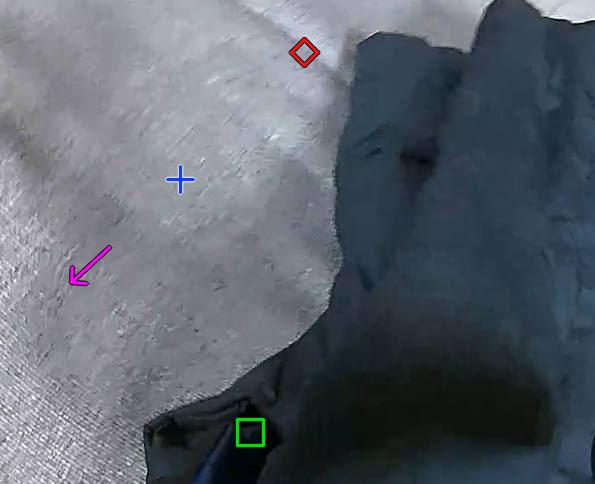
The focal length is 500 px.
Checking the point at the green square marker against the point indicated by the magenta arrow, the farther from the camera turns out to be the point indicated by the magenta arrow.
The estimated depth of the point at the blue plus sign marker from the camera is 16.7 centimeters.
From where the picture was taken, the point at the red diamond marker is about 21.6 centimeters away.
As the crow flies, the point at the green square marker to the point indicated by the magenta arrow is 7.6 centimeters.
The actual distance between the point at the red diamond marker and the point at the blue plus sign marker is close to 9.0 centimeters.
